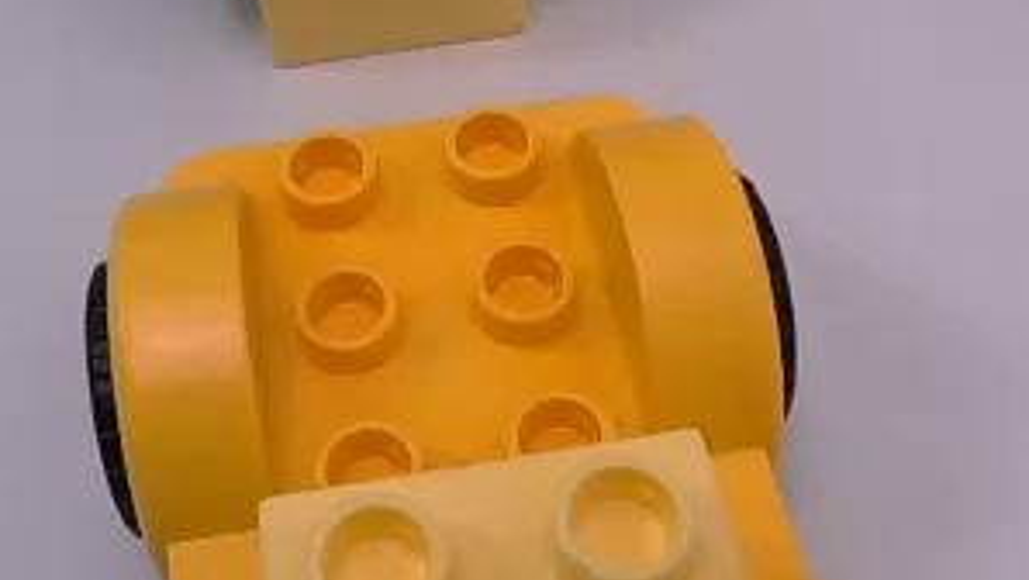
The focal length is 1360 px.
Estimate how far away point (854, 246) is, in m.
0.15
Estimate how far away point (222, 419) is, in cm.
11.1
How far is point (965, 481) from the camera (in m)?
0.14
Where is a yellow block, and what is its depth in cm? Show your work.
Location: (343, 305)
Edge pixels: (112, 365), (762, 256)
Span in pixels = √((762 − 112)² + (365 − 256)²) = 659 px
Real span ≈ 5.5 cm
Depth = focal length × real span ÷ span in pixels = 1360 × 5.5 ÷ 659 = 11.4 cm
